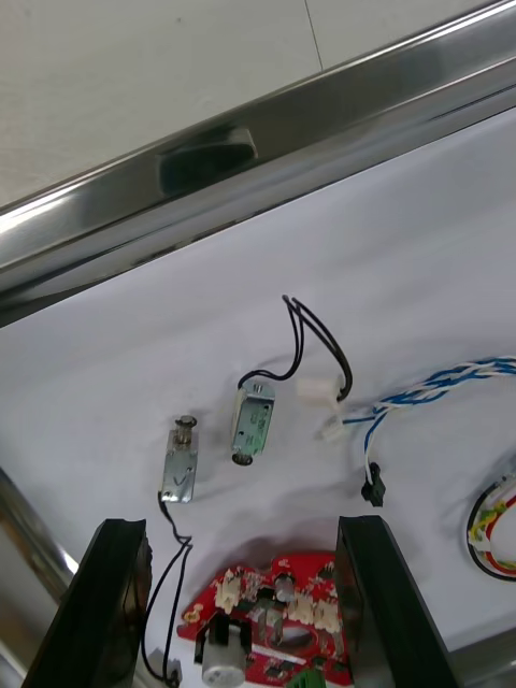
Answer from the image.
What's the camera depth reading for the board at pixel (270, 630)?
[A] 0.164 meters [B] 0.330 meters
A
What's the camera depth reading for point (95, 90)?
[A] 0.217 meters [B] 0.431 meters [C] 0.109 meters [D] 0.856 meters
C
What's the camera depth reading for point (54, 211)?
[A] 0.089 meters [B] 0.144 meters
A
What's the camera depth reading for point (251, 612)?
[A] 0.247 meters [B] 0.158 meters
B
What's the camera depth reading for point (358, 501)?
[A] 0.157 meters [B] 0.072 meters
A
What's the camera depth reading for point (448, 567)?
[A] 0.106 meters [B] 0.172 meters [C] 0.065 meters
B
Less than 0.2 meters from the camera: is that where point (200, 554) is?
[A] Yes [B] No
A
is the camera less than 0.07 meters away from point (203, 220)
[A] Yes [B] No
B
